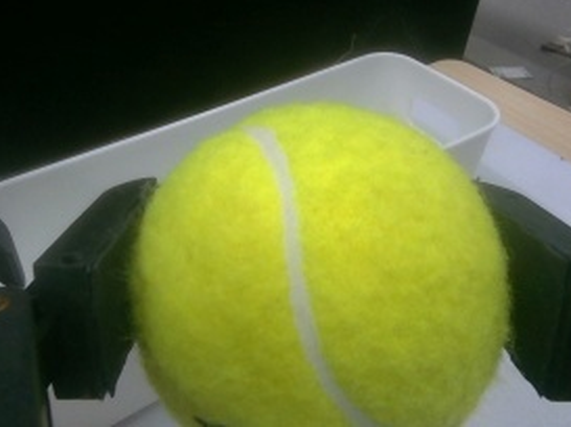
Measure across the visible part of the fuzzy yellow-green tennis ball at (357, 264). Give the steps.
Real span ≈ 5.9 cm
Edges: (134, 264), (505, 264)
Span in the image = 505 - 134 = 371 px
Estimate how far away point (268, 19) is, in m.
1.22
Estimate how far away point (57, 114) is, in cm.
107.2
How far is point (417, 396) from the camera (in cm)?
6.3
